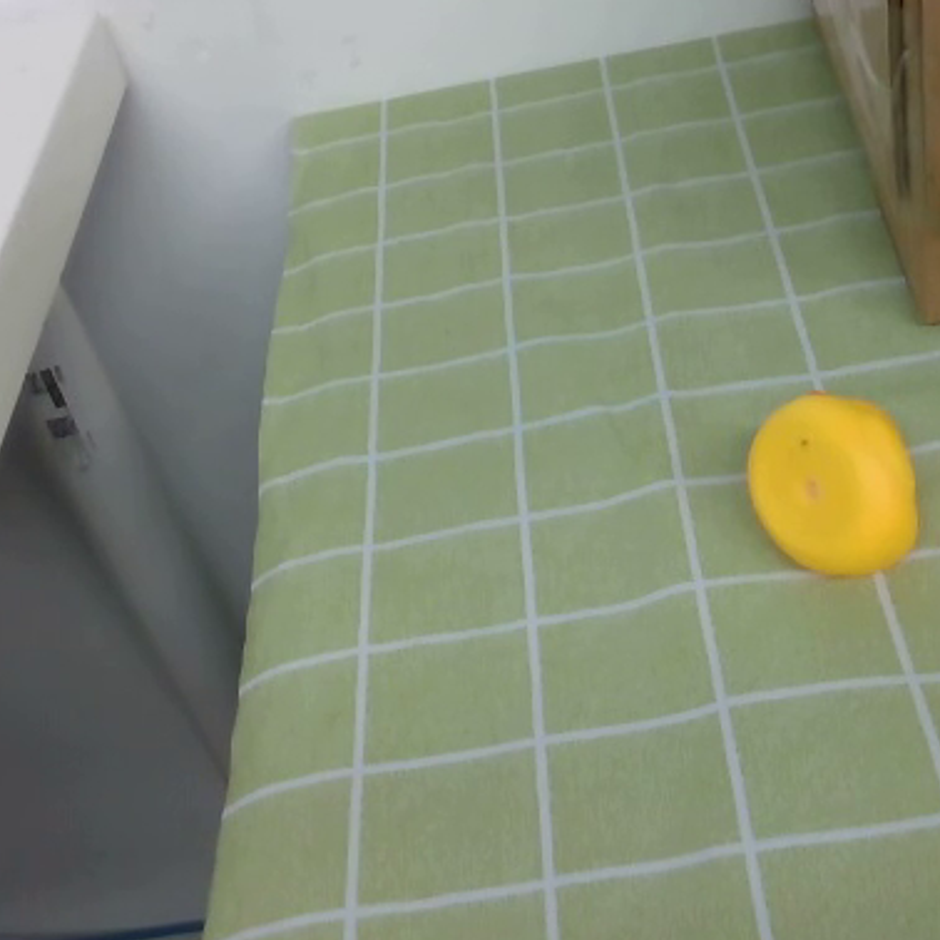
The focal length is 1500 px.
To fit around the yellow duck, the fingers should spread 0.048 m.
